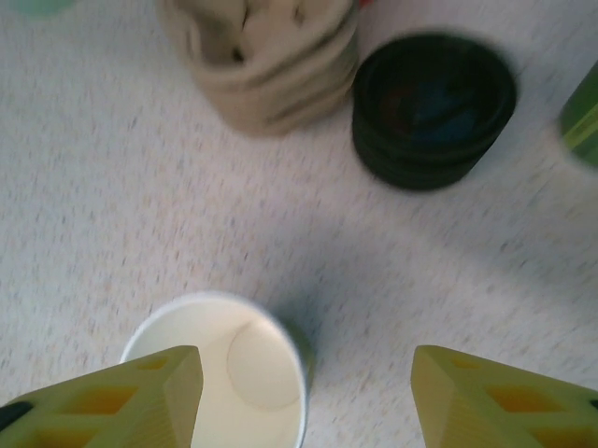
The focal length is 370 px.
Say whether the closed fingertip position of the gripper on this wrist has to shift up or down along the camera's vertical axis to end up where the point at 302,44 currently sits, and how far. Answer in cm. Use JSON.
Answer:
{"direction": "up", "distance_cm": 12.7}

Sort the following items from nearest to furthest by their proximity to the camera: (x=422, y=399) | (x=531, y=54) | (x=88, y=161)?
1. (x=422, y=399)
2. (x=531, y=54)
3. (x=88, y=161)

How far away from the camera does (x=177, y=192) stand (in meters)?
0.30

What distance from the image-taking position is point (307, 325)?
0.26m

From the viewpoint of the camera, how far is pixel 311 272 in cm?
26.6

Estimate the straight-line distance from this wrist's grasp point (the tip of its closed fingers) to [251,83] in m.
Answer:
0.15

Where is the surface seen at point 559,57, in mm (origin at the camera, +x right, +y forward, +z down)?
(191, 268, -126)

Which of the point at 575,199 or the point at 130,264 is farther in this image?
the point at 130,264

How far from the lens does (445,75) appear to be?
23.4cm

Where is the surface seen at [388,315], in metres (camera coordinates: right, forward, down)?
(0.060, 0.250, 0.060)

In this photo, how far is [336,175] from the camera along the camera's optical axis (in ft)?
0.91

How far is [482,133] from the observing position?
0.642 ft

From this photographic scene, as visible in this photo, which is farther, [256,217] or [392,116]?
[256,217]

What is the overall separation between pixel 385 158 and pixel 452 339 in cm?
12.7

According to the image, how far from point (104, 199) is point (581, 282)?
36.3 centimetres

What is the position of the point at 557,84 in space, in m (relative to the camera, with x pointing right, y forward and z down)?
(0.187, 0.263, -0.104)

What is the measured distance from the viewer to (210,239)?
28.6 cm

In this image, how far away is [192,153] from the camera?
30.6 cm

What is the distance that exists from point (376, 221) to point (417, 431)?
14.0cm

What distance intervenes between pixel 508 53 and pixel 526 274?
6.60 inches

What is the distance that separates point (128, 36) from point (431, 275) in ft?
1.14

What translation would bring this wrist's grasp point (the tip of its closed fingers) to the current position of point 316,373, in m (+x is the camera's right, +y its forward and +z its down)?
(0.010, 0.157, 0.066)

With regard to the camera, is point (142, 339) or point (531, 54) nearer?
point (142, 339)

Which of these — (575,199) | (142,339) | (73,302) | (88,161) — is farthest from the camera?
(88,161)

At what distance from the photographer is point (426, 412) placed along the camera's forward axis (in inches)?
3.30

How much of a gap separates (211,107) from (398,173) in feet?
0.58

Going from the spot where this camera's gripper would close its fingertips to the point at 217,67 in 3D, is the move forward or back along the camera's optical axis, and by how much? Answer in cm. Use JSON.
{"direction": "forward", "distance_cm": 10.1}
